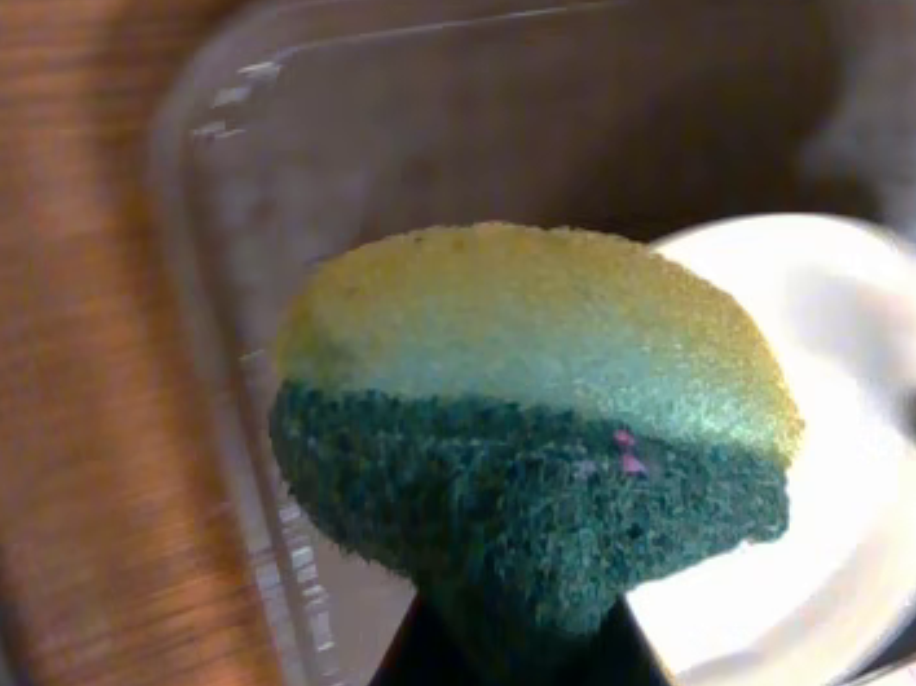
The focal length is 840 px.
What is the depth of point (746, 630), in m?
0.327
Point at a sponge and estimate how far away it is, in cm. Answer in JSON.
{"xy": [539, 423], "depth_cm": 7.5}
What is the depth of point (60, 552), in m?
0.244
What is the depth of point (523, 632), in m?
0.068
